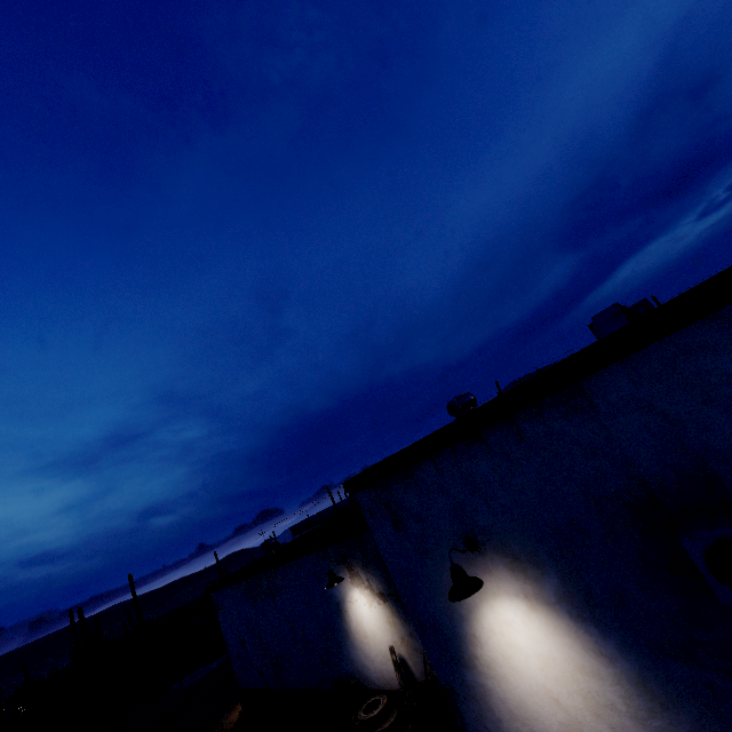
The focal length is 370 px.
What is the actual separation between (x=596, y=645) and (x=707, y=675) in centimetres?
87

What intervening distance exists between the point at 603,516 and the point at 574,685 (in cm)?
201

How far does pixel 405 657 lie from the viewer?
7648mm

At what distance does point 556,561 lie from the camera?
159 inches

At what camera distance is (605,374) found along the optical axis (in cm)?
362

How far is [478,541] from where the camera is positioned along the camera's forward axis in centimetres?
464

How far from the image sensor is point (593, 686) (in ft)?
12.8

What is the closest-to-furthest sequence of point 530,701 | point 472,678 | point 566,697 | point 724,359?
point 724,359, point 566,697, point 530,701, point 472,678

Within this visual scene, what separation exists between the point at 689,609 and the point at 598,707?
1.58 m

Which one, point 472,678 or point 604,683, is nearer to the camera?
point 604,683

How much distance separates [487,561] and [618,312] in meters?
4.13

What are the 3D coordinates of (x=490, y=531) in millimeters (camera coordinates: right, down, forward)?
(1535, 2044, 4527)

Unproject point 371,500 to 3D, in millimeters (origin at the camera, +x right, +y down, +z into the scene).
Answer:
(81, 2120, 5773)

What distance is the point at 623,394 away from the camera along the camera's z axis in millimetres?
3535

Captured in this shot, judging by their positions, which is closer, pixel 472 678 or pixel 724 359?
pixel 724 359

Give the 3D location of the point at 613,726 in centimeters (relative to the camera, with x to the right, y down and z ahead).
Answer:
(258, 376, 381)

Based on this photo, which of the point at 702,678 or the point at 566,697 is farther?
the point at 566,697

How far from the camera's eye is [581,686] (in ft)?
13.1

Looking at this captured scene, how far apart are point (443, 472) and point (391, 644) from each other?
5.47m

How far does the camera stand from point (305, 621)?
32.1 feet

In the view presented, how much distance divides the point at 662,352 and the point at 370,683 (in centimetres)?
934

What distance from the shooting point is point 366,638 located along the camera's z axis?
27.4 ft

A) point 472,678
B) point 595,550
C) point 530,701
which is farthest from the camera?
point 472,678
